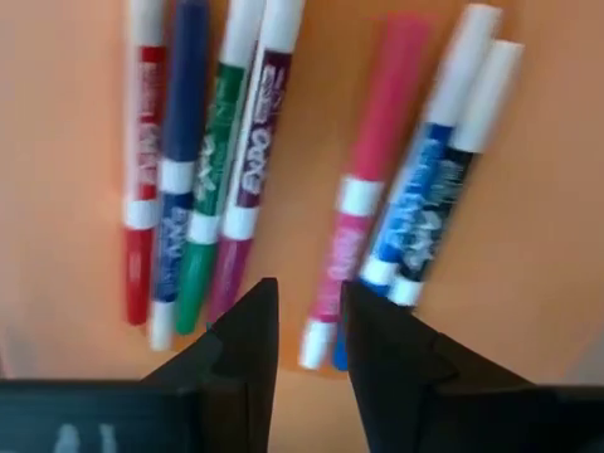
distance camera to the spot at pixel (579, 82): 124 millimetres.
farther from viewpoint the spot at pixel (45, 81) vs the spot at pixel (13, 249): The spot at pixel (13, 249).
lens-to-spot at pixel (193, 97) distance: 117 millimetres.
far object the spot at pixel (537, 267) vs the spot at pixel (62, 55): The spot at pixel (537, 267).
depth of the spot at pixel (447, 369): 63 millimetres.
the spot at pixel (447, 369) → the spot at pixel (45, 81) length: 132 millimetres.
